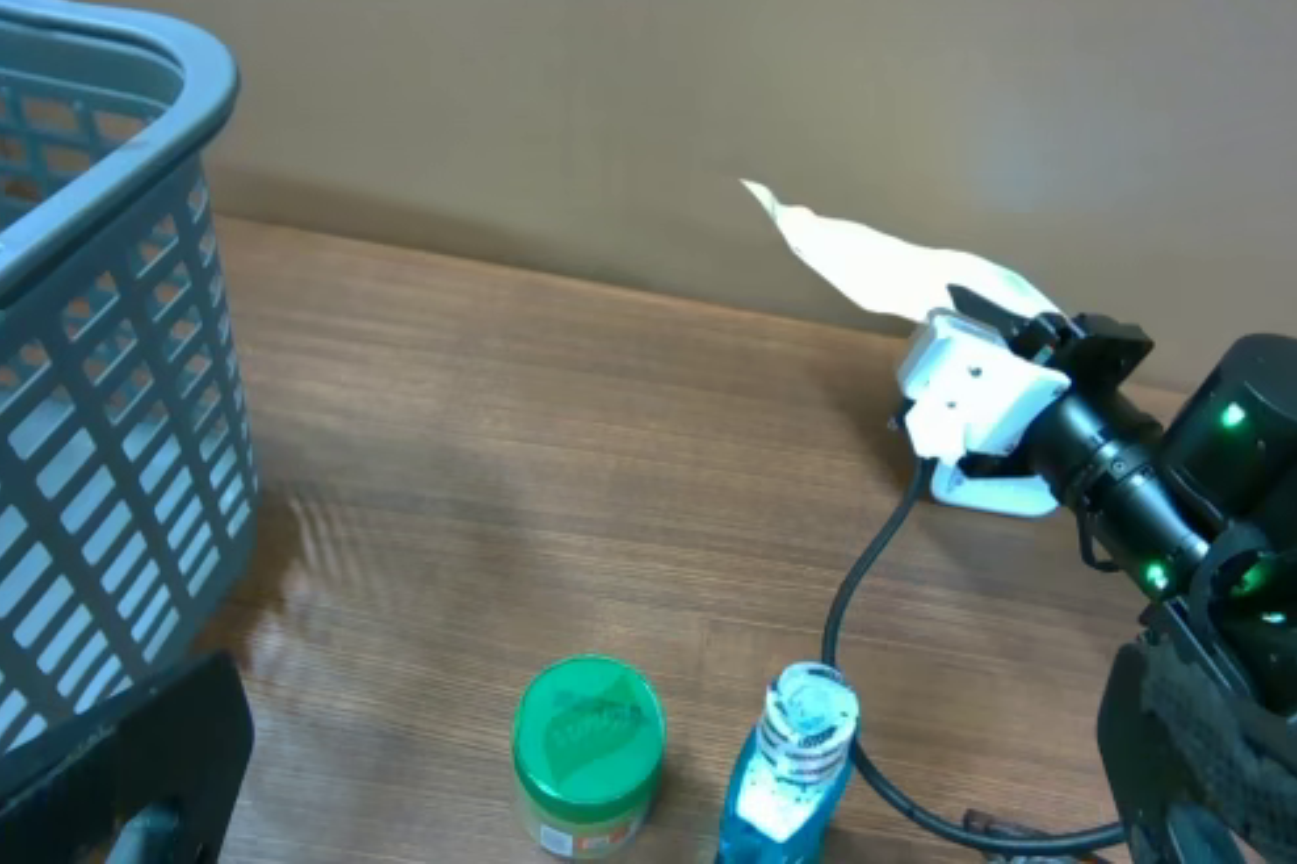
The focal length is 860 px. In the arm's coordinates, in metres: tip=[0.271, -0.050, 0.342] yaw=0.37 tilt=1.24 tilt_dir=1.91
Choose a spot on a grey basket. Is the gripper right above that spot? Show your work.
Grey basket: at (51, 479)
Spot straight below the gripper: below the picture
Offset right in the picture ≈ -0.203 m
Offset up in the picture ≈ 0.141 m
Picture right, in the arm's axes = (cos(yaw), sin(yaw)) = (cos(0.37), sin(0.37)) = (0.932, 0.362)
Picture up, in the arm's axes = (-sin(yaw), cos(yaw)) = (-0.362, 0.932)
Move = offset right × picture right + offset up × picture up = -0.203 × (0.932, 0.362) + 0.141 × (-0.362, 0.932) = (-0.240, 0.058) m
New position = tip + move = (0.271, -0.050) + (-0.240, 0.058) = (0.031, 0.008) m
Distance to move = √((-0.240)² + 0.058²) = 0.247 m
Lined up (within 0.02 m)? 0.247 ≥ 0.02, so no
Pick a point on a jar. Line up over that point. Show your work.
Jar: at (586, 736)
Spot straight below the gripper: below the picture
Offset right in the picture ≈ -0.007 m
Offset up in the picture ≈ 0.107 m
Picture right, in the arm's axes = (cos(yaw), sin(yaw)) = (cos(0.37), sin(0.37)) = (0.932, 0.362)
Picture up, in the arm's axes = (-sin(yaw), cos(yaw)) = (-0.362, 0.932)
Move = offset right × picture right + offset up × picture up = -0.007 × (0.932, 0.362) + 0.107 × (-0.362, 0.932) = (-0.045, 0.097) m
New position = tip + move = (0.271, -0.050) + (-0.045, 0.097) = (0.226, 0.047) m
Distance to move = √((-0.045)² + 0.097²) = 0.107 m
Lined up before the move (within 0.02 m)? 0.107 ≥ 0.02, so no
